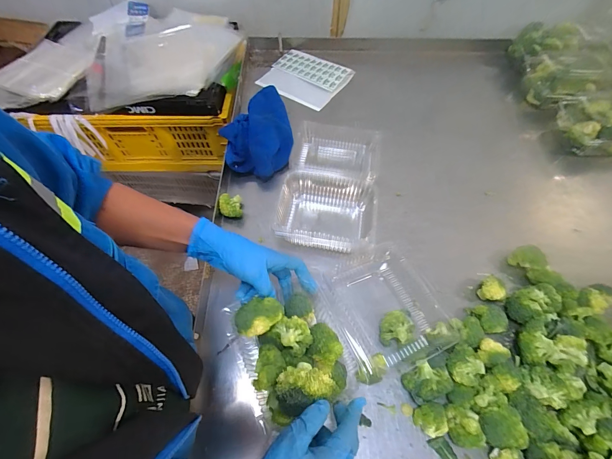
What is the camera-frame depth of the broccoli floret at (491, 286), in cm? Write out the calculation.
Edge pixels: (476, 291), (507, 291)
True size parallel to the image plane ≈ 5.2 cm
Size in the image = 507 − 476 = 31 px
Focal length ≈ 300 px
Depth = focal length × true size ÷ size in the image = 300 × 5.2 ÷ 31 = 50.3 cm
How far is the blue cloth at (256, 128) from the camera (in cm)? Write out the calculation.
Edge pixels: (266, 86), (266, 179)
True size parallel to the image plane ≈ 21.3 cm
Size in the image = 179 − 86 = 93 px
Depth = focal length × true size ÷ size in the image = 300 × 21.3 ÷ 93 = 68.7 cm
